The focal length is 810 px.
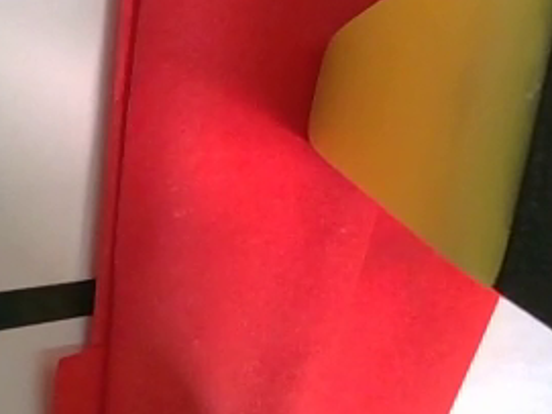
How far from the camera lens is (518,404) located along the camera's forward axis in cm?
16.5

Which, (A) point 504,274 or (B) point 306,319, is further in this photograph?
(B) point 306,319

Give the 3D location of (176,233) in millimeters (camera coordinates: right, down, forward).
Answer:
(-12, 3, 93)

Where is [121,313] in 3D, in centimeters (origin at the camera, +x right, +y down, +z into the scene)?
(-1.7, 1.2, 8.9)

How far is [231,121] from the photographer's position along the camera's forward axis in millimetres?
98

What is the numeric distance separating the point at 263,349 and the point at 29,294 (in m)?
0.032

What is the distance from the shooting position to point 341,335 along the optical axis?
115mm

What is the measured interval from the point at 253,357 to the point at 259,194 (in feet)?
0.067

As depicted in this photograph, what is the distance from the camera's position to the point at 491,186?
73 millimetres

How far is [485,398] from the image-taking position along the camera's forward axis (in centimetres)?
15.5

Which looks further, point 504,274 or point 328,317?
point 328,317

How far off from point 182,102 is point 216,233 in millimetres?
16

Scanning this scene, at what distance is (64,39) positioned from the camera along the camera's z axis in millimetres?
87

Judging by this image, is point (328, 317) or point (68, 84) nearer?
point (68, 84)

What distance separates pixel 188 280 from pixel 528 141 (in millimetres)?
42

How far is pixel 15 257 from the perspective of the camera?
0.272ft

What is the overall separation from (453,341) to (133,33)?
3.05 inches

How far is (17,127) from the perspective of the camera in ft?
0.272

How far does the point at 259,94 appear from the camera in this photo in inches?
3.95

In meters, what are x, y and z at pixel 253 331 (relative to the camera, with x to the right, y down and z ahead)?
(-0.003, 0.015, 0.101)
